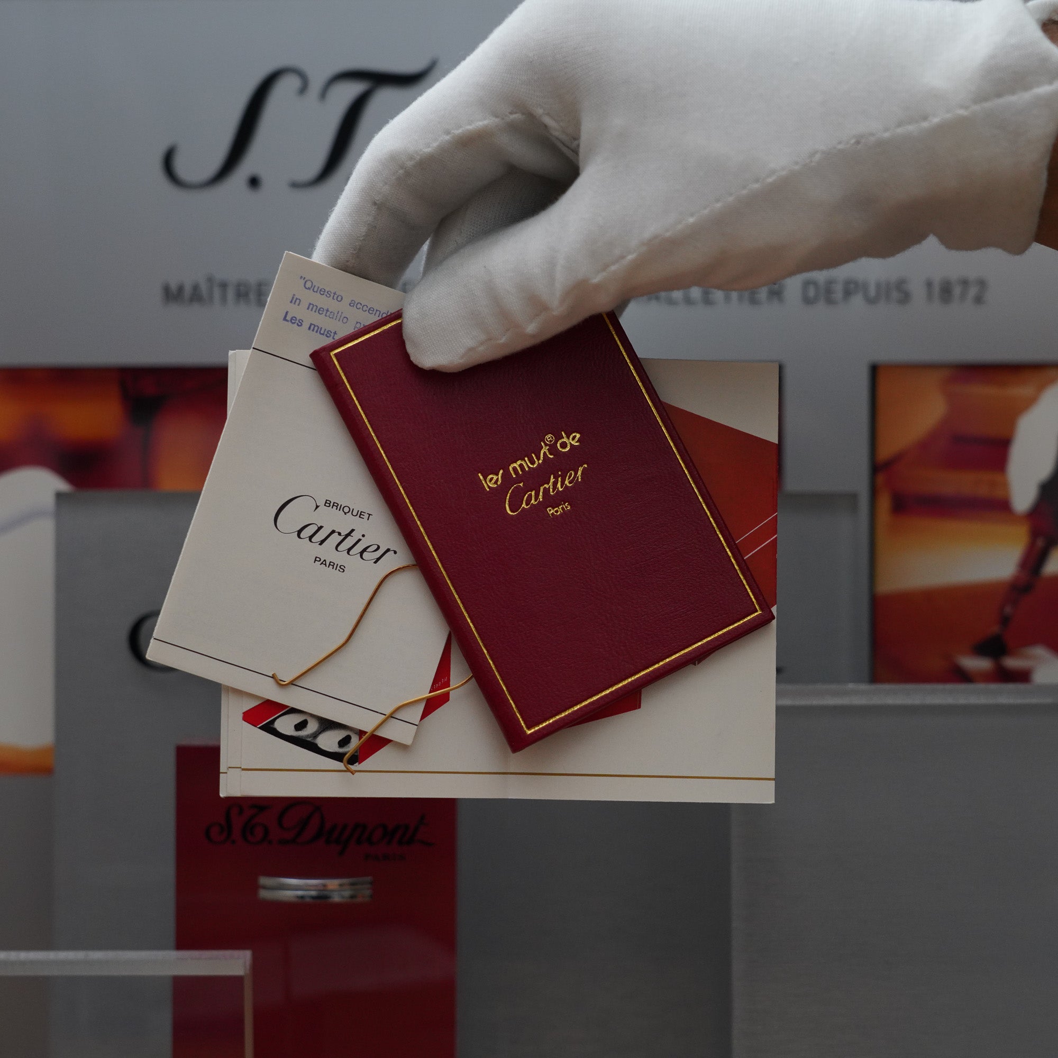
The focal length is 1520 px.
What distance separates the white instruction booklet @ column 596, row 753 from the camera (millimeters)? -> 362 millimeters
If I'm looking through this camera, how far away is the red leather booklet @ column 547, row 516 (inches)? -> 13.9 inches
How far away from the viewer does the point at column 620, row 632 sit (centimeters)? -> 35.4 centimeters
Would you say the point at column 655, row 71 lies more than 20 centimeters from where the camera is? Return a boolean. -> true
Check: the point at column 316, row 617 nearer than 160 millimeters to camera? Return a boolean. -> false
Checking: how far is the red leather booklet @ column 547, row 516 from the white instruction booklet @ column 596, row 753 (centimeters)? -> 5.8 centimeters
